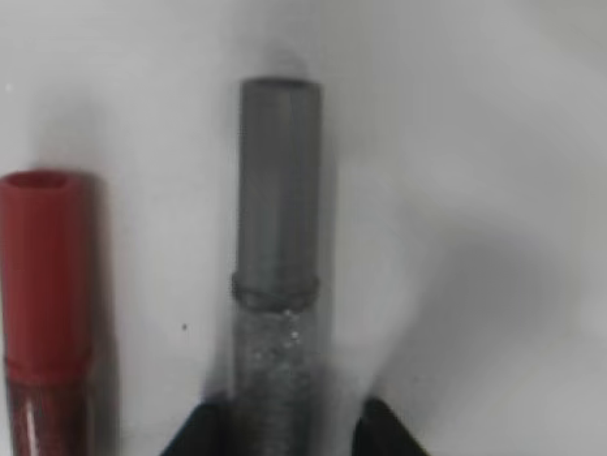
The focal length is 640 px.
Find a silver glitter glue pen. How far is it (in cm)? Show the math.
Pixel: (276, 279)
Opposite edges: (235, 351), (317, 352)
Size in the image = √((317 - 235)² + (352 - 351)²) = 82 px
Real size ≈ 1.4 cm
Depth = focal length · real size / size in the image = 640 · 1.4 / 82 = 10.9 cm
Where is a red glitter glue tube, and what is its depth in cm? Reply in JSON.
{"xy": [44, 224], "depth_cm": 9.6}
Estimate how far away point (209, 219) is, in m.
0.11
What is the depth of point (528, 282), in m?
0.11
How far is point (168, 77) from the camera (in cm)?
9.8
